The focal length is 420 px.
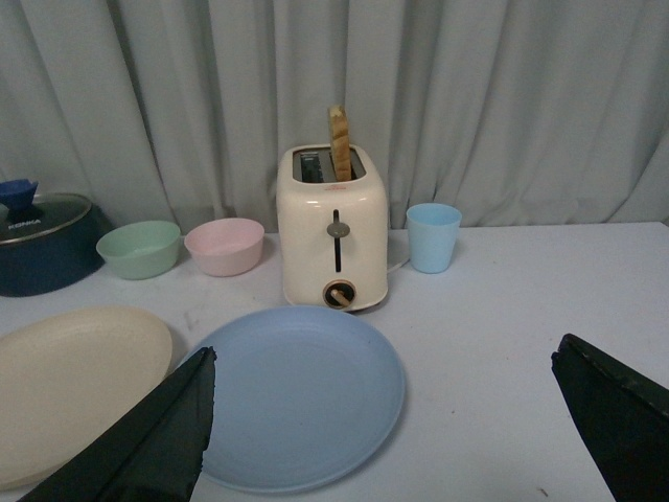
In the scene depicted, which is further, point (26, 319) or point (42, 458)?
point (26, 319)

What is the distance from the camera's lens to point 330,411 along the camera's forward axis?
39.4 centimetres

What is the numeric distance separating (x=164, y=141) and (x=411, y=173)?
0.378m

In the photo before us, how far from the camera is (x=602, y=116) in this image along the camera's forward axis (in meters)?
0.612

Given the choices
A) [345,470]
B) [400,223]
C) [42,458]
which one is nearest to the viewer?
[345,470]

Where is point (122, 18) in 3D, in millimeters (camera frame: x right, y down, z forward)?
(-273, -306, 530)

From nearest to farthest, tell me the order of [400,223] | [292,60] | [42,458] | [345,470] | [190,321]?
[345,470]
[42,458]
[190,321]
[292,60]
[400,223]

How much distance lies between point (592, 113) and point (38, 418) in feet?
2.579

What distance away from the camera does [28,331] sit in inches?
19.04

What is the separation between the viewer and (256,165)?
64.3 cm

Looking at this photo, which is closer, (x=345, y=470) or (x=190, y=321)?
(x=345, y=470)

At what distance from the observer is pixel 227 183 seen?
26.18 inches

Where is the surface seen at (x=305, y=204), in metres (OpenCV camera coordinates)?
(-0.032, -0.056, 0.449)

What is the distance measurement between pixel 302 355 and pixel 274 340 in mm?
41

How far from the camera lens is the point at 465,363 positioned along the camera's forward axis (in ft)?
1.477

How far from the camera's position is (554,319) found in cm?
51.3

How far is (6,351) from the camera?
1.512 ft

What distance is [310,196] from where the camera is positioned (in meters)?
0.452

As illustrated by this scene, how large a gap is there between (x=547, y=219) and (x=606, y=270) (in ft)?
0.490

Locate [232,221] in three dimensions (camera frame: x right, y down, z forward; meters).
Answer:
(-0.167, -0.057, 0.679)

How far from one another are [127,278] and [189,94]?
0.914 ft

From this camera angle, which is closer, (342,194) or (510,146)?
(342,194)

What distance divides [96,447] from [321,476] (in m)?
0.305
